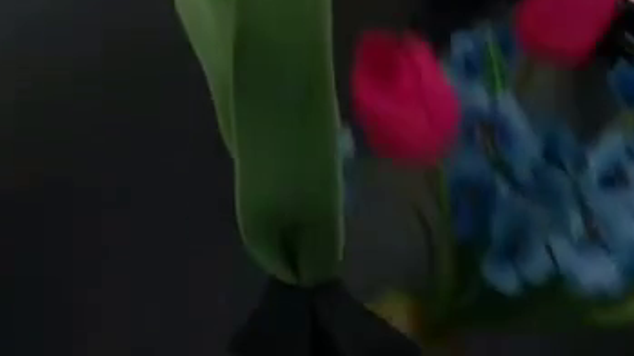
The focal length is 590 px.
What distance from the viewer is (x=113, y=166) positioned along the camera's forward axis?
0.482m

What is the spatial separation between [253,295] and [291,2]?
40.5cm

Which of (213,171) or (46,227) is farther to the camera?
(213,171)

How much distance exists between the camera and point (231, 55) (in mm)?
95

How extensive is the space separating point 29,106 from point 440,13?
0.448 m

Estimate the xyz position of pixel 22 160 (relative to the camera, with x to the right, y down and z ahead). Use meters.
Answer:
(-0.241, -0.014, 0.459)

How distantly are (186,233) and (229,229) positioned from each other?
0.037m

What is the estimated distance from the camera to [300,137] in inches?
3.94

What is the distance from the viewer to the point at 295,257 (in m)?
0.107

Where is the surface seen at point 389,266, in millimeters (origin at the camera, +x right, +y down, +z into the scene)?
(61, 76, 516)

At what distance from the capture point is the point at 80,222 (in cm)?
45.4

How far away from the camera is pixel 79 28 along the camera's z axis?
52.7 centimetres

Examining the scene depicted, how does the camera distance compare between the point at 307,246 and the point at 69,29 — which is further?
the point at 69,29

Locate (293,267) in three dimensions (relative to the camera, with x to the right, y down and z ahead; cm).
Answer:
(-0.5, 1.6, 10.7)

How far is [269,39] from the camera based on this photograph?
0.094 m

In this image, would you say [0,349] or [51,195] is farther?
[51,195]

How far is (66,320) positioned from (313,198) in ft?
1.254

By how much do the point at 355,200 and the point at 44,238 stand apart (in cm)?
26.5

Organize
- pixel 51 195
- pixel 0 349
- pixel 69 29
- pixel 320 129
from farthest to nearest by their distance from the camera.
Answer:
pixel 69 29 > pixel 51 195 > pixel 0 349 > pixel 320 129

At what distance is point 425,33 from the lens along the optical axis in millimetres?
662

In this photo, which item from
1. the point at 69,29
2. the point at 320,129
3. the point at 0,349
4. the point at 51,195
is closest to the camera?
the point at 320,129

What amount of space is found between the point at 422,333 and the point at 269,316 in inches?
13.07

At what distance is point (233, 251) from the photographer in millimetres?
486
